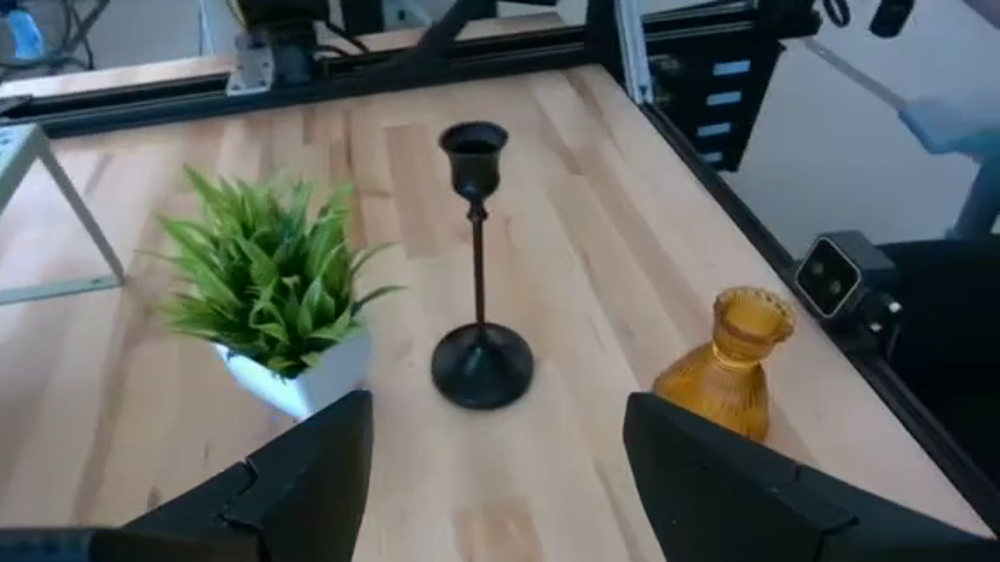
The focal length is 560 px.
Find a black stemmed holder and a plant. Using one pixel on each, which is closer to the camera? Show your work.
Black stemmed holder: pixel (482, 363), depth ≈ 36.1 cm
Plant: pixel (266, 261), depth ≈ 26.8 cm
Depths: 26.8 < 36.1
Closer: plant
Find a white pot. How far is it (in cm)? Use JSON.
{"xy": [300, 396], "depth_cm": 31.3}
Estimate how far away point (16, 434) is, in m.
0.37
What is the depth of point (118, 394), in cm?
38.4
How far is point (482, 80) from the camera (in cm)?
66.2
